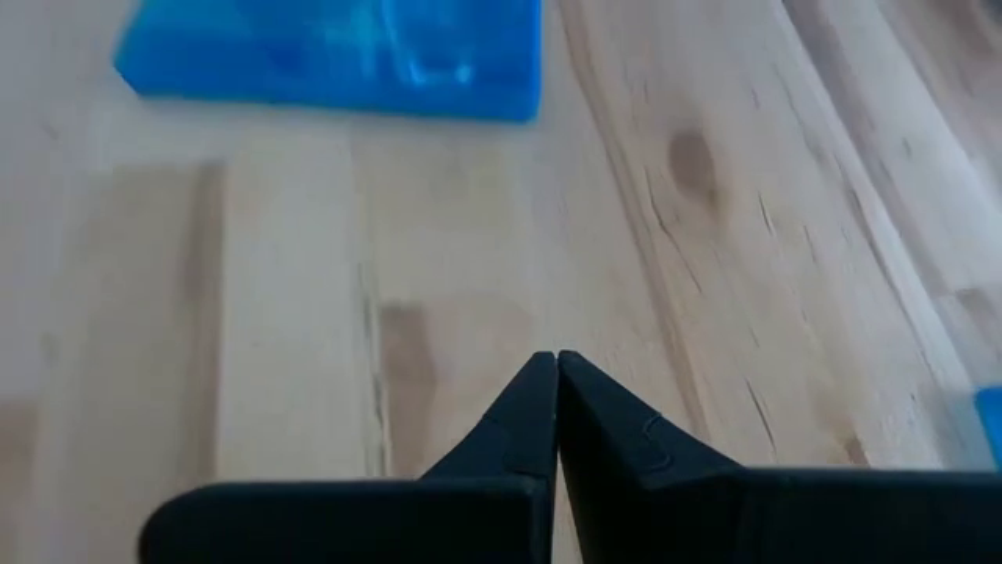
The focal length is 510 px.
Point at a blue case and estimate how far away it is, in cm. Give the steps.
Pixel: (337, 55)
Edges: (115, 61), (540, 61)
Size in the image = 540 - 115 = 425 px
Actual size ~ 13.5 cm
Depth = focal length * actual size / size in the image = 510 * 13.5 / 425 = 16.2 cm
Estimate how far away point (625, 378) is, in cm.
14.2
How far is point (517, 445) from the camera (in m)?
0.065
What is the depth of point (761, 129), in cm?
18.2
